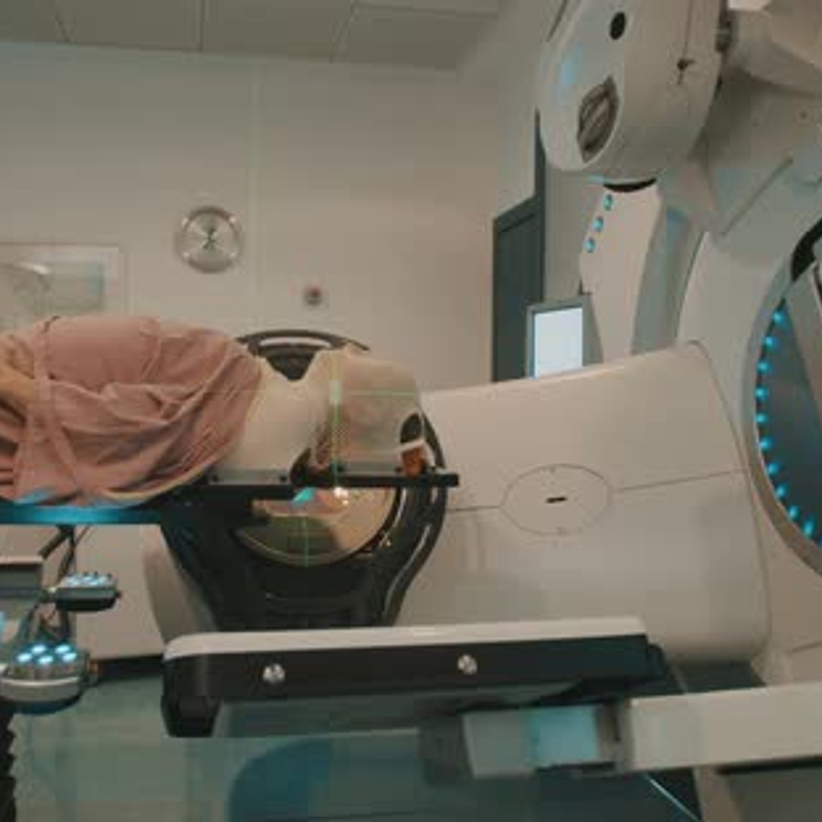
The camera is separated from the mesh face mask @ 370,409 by 1.79 meters.
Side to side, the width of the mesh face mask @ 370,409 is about 0.26 meters.
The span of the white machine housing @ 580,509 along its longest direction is 1.36 meters.
